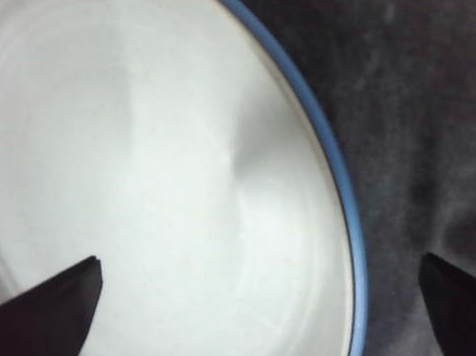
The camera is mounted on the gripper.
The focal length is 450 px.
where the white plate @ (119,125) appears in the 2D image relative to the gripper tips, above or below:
above
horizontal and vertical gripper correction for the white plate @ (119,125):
left 2 inches, up 1 inch
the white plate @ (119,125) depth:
7 inches
